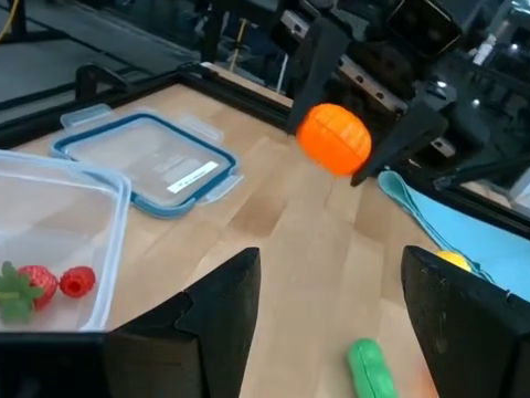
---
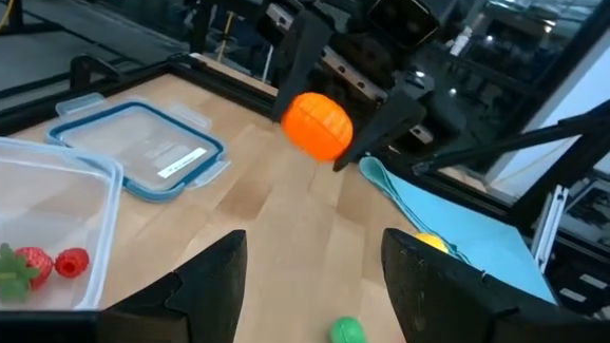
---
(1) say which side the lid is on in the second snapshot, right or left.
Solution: left
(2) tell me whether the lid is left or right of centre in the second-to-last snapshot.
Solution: left
